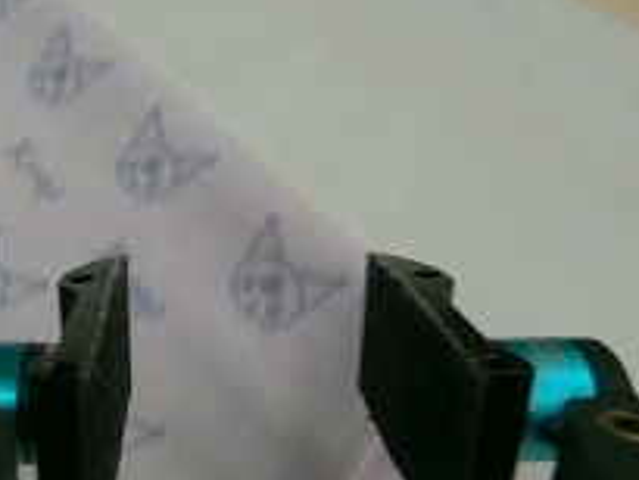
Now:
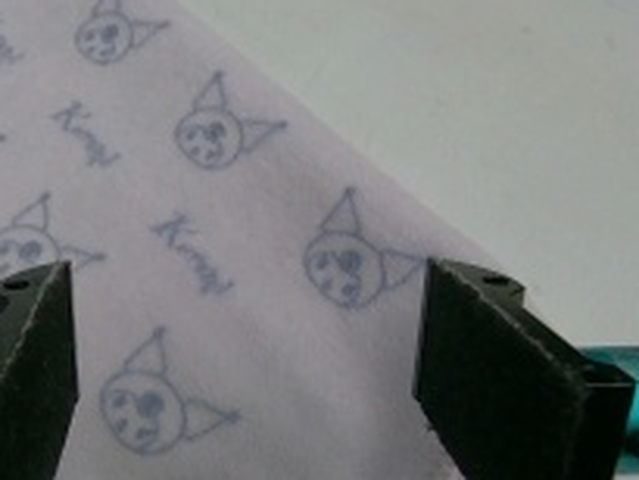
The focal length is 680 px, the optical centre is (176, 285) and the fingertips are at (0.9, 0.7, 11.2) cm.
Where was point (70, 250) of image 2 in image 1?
[16, 279]
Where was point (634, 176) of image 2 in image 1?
[545, 198]
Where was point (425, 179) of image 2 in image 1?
[344, 205]
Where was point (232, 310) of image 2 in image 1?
[163, 332]
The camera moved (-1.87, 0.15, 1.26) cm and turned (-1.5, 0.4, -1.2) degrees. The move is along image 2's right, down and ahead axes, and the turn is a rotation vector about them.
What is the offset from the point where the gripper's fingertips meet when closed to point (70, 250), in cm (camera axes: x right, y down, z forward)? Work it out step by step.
Match in image 1: (16, 279)
Lens distortion: small
Without the rotation = (16, 279) rotated by (1.5, -0.4, 1.2) degrees = (11, 258)
Shift in x = 11 - 70 = -59 px
Pixels from centre = 11 - 176 = -165 px
Depth = (focal length × move right - pixels from centre × move ahead) / shift = (680 × (-1.87) - (-165) × 1.26) / (-59) = (-1271.6 - (-207.9)) / (-59) = -1063.7 / (-59) = 18.0 cm
Right of the camera = (x - centre x) × depth / focal length = (70 - 176) × 18.0 / 680 = -2.8 cm
Down from the camera = (y - centre y) × depth / focal length = (250 - 285) × 18.0 / 680 = -0.9 cm
From the fingertips = (right, down, depth) - fingertips = (-2.8, -0.9, 18.0) - (0.9, 0.7, 11.2) = (-3.7, -1.6, 6.8) cm
If I closed now, would that point be between the fingertips? no
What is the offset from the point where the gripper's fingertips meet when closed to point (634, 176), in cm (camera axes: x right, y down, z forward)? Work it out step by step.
Match in image 1: (545, 198)
Lens distortion: small
Without the rotation = (545, 198) rotated by (1.5, -0.4, 1.2) degrees = (542, 188)
Shift in x = 542 - 634 = -92 px
Pixels from centre = 542 - 176 = 366 px
Depth = (focal length × move right - pixels from centre × move ahead) / shift = (680 × (-1.87) - 366 × 1.26) / (-92) = (-1271.6 - 461.16) / (-92) = -1732.76 / (-92) = 18.8 cm
Right of the camera ≈ 12.8 cm
Down from the camera ≈ -3.1 cm
From the fingertips = (right, down, depth) - fingertips = (12.8, -3.1, 18.8) - (0.9, 0.7, 11.2) = (11.9, -3.8, 7.6) cm
If I closed now, would that point be between the fingertips? no
